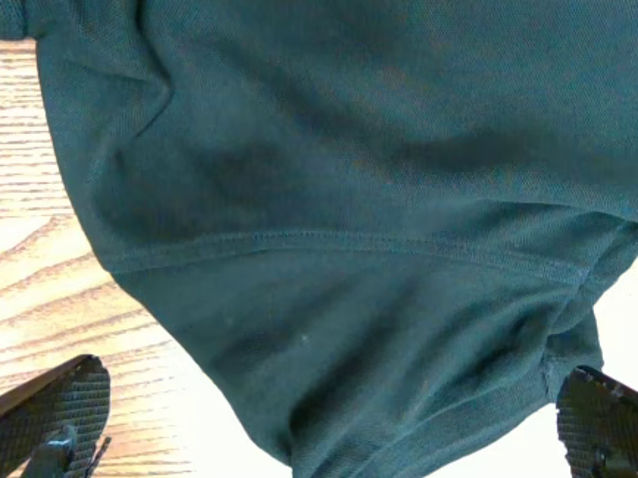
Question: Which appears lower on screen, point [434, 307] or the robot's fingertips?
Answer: The robot's fingertips

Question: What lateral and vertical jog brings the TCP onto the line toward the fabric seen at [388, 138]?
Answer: Right 1.9cm / up 2.1cm

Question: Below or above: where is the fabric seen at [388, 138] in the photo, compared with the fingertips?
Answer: Above

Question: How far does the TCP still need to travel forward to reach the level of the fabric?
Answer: Around 9.7cm

